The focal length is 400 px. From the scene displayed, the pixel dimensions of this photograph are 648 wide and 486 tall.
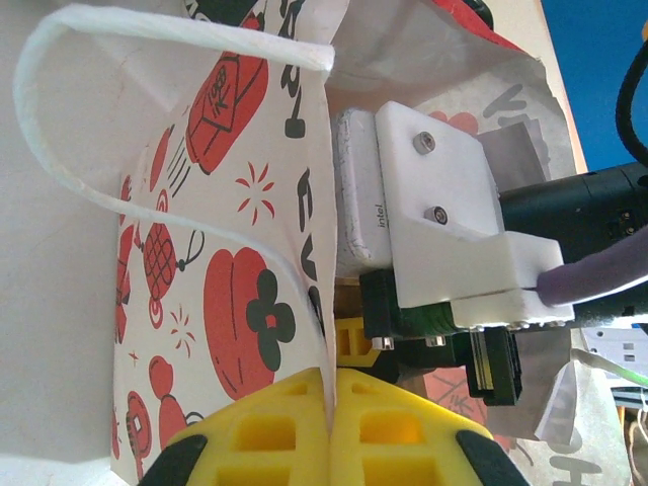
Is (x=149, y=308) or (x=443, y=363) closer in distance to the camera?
(x=443, y=363)

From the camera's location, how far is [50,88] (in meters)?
0.275

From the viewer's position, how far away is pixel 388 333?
113 millimetres

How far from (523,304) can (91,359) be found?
279 mm

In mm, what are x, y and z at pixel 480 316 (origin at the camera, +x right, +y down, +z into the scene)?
(37, 18, 94)

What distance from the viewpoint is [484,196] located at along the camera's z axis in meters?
0.134

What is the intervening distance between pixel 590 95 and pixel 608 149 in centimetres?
8.7

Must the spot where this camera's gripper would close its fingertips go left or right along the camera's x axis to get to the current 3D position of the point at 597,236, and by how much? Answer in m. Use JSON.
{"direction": "right", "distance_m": 0.086}

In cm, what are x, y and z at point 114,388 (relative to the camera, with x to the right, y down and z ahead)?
(-13.3, 9.3, 25.1)

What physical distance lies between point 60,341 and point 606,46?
74.8cm

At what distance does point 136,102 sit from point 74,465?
0.261m

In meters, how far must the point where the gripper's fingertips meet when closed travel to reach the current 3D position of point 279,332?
0.024

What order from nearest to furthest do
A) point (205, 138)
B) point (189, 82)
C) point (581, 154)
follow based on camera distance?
point (205, 138) → point (189, 82) → point (581, 154)

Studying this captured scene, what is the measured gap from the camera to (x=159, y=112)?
0.323 metres

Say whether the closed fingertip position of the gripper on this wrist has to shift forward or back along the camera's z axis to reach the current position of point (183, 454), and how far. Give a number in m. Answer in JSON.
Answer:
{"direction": "back", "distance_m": 0.035}

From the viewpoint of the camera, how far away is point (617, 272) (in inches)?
3.13

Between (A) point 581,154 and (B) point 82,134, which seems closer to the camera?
(B) point 82,134

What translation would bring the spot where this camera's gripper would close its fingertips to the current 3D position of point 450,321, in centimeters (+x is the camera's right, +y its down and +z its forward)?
(3.1, -1.4, 0.9)

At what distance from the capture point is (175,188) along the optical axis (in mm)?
178

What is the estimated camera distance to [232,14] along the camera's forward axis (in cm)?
31.8

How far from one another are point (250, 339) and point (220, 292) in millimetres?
27

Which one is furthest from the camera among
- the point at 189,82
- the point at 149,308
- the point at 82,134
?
the point at 189,82

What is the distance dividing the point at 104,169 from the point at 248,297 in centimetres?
22.5

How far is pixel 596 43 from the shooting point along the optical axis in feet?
1.893

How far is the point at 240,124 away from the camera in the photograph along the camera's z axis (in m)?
0.131

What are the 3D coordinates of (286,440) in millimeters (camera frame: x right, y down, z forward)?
(-7, 36, 72)

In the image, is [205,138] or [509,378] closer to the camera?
[509,378]
